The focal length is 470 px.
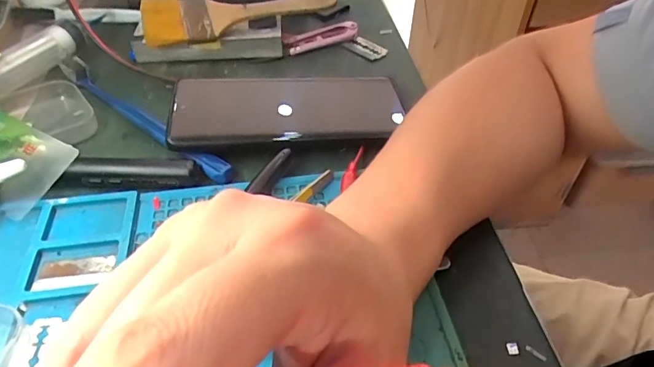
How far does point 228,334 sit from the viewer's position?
0.086 meters

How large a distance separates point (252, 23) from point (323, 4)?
65mm

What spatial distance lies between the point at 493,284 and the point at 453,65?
993mm

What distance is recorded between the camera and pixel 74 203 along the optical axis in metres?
0.277

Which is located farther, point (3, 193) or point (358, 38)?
point (358, 38)

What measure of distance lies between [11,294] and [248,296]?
0.204 metres

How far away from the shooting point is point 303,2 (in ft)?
1.348

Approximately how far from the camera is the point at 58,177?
283mm

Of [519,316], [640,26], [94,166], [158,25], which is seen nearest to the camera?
[519,316]

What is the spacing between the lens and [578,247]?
4.120ft

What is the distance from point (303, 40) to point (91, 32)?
0.173 meters

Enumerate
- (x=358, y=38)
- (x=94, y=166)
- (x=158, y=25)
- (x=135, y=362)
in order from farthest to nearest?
(x=358, y=38) > (x=158, y=25) > (x=94, y=166) > (x=135, y=362)

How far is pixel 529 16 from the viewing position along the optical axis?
0.693m

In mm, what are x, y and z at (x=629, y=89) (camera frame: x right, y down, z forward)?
(168, -52, 260)

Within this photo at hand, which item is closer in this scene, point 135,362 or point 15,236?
point 135,362

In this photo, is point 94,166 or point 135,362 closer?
point 135,362

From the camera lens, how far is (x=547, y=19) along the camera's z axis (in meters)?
0.726

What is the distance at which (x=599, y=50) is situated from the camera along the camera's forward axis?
0.279 meters

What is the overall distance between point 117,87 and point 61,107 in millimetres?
50

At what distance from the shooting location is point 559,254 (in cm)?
126.4

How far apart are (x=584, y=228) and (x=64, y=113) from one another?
1.248 metres

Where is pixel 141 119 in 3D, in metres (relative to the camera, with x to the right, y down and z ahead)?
(-0.132, -0.046, 0.333)

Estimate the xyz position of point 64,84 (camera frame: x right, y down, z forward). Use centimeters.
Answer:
(-19.4, -7.4, 34.7)
